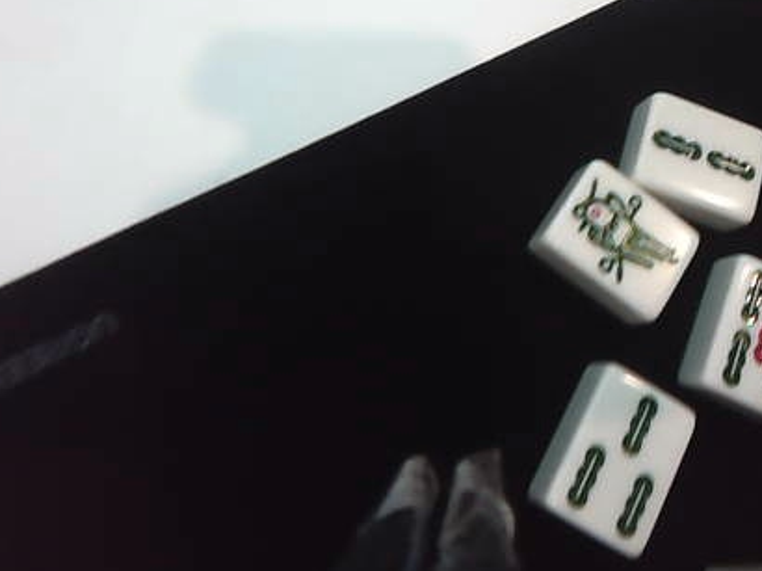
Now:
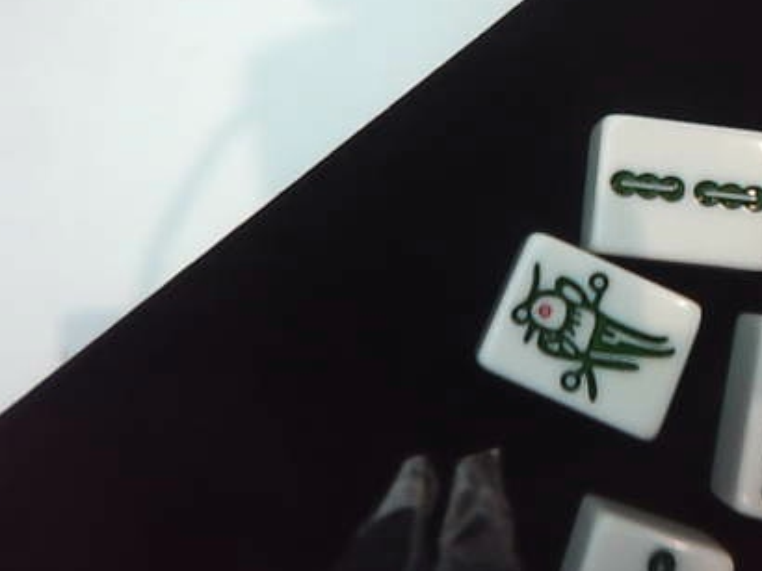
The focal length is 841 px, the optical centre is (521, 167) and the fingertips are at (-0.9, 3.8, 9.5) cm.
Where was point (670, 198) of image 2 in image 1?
[691, 157]
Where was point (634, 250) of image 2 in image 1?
[663, 186]
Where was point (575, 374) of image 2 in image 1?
[609, 261]
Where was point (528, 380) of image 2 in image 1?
[576, 259]
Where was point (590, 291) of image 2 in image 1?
[629, 207]
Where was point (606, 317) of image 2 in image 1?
[637, 226]
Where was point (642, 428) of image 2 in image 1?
[648, 310]
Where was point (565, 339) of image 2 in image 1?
[607, 235]
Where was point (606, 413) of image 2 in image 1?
[625, 294]
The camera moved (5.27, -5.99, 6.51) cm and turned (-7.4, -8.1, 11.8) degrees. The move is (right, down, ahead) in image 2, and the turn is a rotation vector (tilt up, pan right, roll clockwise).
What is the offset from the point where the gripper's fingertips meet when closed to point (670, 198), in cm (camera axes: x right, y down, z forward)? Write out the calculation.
Match in image 1: (691, 157)
Lens distortion: small
Without the rotation = (691, 157) rotated by (7.4, 8.1, -11.8) degrees = (804, -4)
Shift in y = -4 - 198 = -202 px
Pixels from centre = -4 - 167 = -171 px
Depth = (focal length × move down - pixels from centre × move ahead) / shift = (841 × (-5.99) - (-171) × 6.51) / (-202) = (-5037.59 - (-1113.21)) / (-202) = -3924.38 / (-202) = 19.4 cm
Right of the camera = (x - centre x) × depth / focal length = (670 - 521) × 19.4 / 841 = 3.4 cm
Down from the camera = (y - centre y) × depth / focal length = (198 - 167) × 19.4 / 841 = 0.7 cm
From the fingertips = (right, down, depth) - fingertips = (3.4, 0.7, 19.4) - (-0.9, 3.8, 9.5) = (4.3, -3.1, 9.9) cm
Would the fingertips close on that exact spot? no
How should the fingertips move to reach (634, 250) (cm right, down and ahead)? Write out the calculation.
Match in image 1: (663, 186)
Lens distortion: small
Without the rotation = (663, 186) rotated by (7.4, 8.1, -11.8) degrees = (780, 33)
Shift in y = 33 - 250 = -217 px
Pixels from centre = 33 - 167 = -134 px
Depth = (focal length × move down - pixels from centre × move ahead) / shift = (841 × (-5.99) - (-134) × 6.51) / (-217) = (-5037.59 - (-872.34)) / (-217) = -4165.25 / (-217) = 19.2 cm
Right of the camera = (x - centre x) × depth / focal length = (634 - 521) × 19.2 / 841 = 2.6 cm
Down from the camera = (y - centre y) × depth / focal length = (250 - 167) × 19.2 / 841 = 1.9 cm
From the fingertips = (right, down, depth) - fingertips = (2.6, 1.9, 19.2) - (-0.9, 3.8, 9.5) = (3.5, -1.9, 9.7) cm
Would the fingertips close on that exact spot? no
